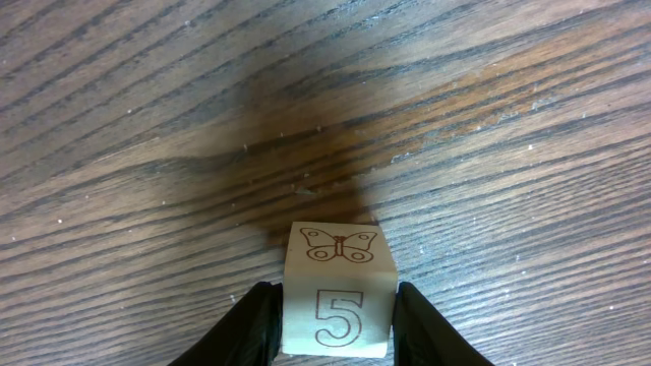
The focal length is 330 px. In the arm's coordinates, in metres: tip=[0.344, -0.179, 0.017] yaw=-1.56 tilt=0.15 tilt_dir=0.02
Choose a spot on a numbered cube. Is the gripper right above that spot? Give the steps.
Numbered cube: pixel (340, 283)
Spot straight below the gripper: (323, 300)
Gap right in the picture ~ 0.004 m
Gap up in the picture ~ 0.010 m
Picture right, in the arm's axes = (cos(yaw), sin(yaw)) = (cos(-1.56), sin(-1.56)) = (0.011, -1.000)
Picture up, in the arm's axes = (-sin(yaw), cos(yaw)) = (1.000, 0.011)
Move = gap right * picture right + gap up * picture up = 0.004 * (0.011, -1.000) + 0.010 * (1.000, 0.011) = (0.010, -0.004) m
Target = tip + move = (0.344, -0.179) + (0.010, -0.004) = (0.354, -0.183) m
Length of the move = sqrt(0.010**2 + (-0.004)**2) = 0.011 m
Lined up (within 0.02 m)? 0.011 < 0.02, so yes
